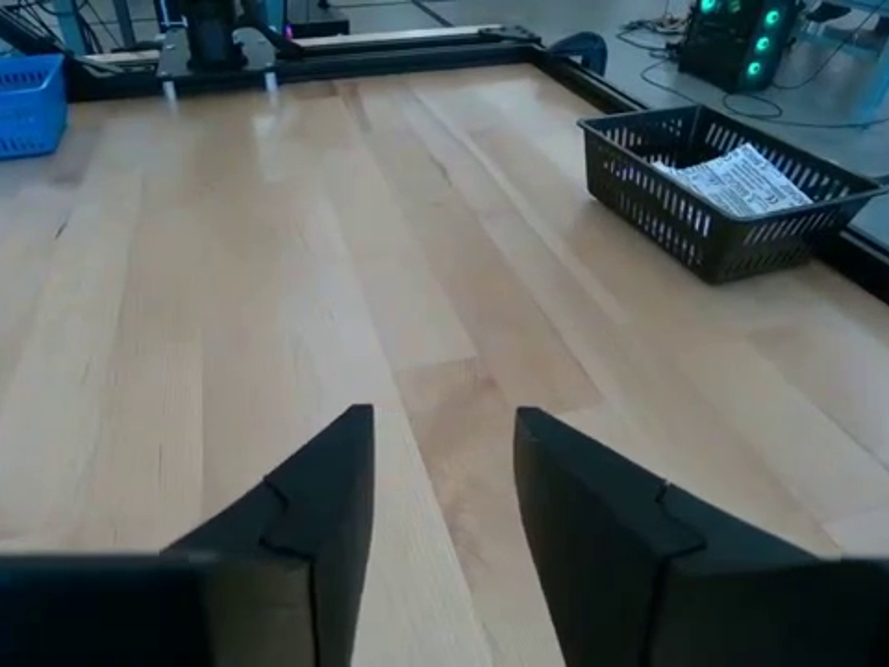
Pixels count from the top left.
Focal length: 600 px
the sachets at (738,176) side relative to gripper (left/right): right
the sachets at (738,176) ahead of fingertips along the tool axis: 0.31m
